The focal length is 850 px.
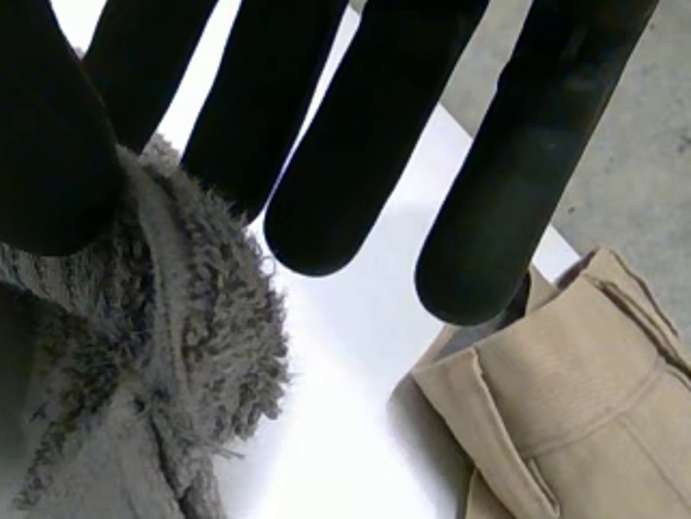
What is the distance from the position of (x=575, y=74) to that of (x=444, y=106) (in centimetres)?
55.8

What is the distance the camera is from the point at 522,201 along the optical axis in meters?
0.129

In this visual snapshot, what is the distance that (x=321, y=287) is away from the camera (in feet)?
1.068

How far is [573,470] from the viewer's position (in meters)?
0.250

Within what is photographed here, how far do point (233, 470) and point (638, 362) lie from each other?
131 mm

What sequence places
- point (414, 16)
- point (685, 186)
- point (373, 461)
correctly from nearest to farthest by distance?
point (414, 16)
point (373, 461)
point (685, 186)

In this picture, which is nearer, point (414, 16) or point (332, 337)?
point (414, 16)

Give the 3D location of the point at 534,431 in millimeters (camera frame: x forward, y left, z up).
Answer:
(253, -53, -50)

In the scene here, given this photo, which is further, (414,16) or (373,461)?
(373,461)

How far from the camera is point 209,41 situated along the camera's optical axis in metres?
0.401

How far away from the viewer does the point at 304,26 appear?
136mm

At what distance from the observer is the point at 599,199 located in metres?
0.667

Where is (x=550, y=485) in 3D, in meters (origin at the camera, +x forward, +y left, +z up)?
(0.255, -0.058, -0.066)

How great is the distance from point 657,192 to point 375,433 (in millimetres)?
438

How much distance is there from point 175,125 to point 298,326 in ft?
0.308

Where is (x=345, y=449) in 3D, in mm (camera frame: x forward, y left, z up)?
(267, 0, -59)

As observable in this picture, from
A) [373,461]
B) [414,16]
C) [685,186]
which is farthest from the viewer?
[685,186]

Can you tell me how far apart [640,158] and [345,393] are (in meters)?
0.435

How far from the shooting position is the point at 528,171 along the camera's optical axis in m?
0.129

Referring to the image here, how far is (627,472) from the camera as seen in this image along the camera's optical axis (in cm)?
25.2

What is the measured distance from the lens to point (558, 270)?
1.989ft
